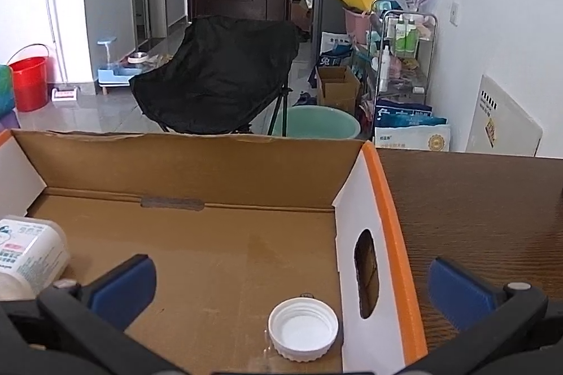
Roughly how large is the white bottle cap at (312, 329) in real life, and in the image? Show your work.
Physical span ~ 4.2 cm
Edges: (266, 329), (339, 329)
Span in pixels = 339 - 266 = 73 px
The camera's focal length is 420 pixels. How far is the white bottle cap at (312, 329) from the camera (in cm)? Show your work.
Distance from the camera = focal length * physical span / span in pixels = 420 * 4.2 / 73 = 24.2 cm
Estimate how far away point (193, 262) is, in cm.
29.4
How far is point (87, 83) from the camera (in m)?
2.497
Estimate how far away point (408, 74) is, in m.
1.770
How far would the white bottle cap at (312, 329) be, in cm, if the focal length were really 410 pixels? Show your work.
Distance from the camera = focal length * physical span / span in pixels = 410 * 4.2 / 73 = 23.6 cm
